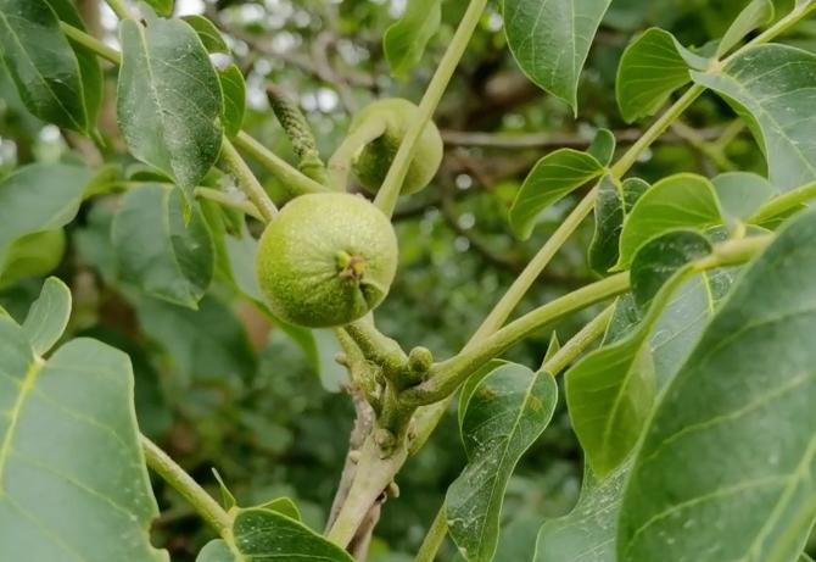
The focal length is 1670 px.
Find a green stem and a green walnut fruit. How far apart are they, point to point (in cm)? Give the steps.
Green stem: pixel (509, 338), depth: about 44.1 cm
Green walnut fruit: pixel (327, 260), depth: about 44.8 cm
Difference in the image plane: about 5.3 cm
Depth difference = 44.8 - 44.1 = 0.7 cm
Distance = sqrt(difference in the image plane^2 + depth difference^2) = sqrt(5.3^2 + 0.7^2) = 5.3 cm
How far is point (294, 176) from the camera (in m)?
0.502
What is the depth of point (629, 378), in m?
0.404
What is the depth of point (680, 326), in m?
0.444
